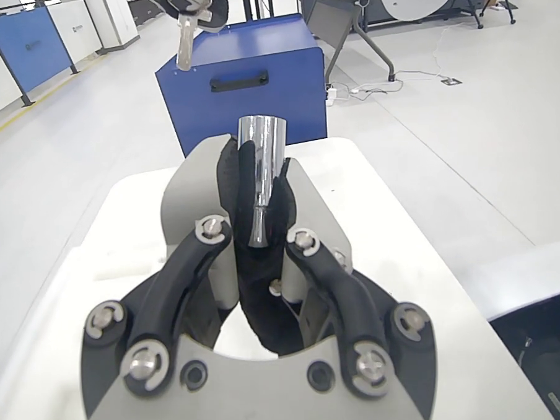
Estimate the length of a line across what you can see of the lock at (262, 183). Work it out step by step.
Real span ≈ 5.1 cm
Opposite edges: (262, 115), (262, 246)
Span in the image = 246 - 115 = 131 px
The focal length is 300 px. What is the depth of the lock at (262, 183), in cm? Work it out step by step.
Depth = focal length × real span / span in the image = 300 × 5.1 / 131 = 11.7 cm
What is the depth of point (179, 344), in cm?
6.4
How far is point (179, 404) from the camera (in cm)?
5.4
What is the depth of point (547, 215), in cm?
119.1
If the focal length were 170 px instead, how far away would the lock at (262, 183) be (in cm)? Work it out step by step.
Depth = focal length × real span / span in the image = 170 × 5.1 / 131 = 6.6 cm
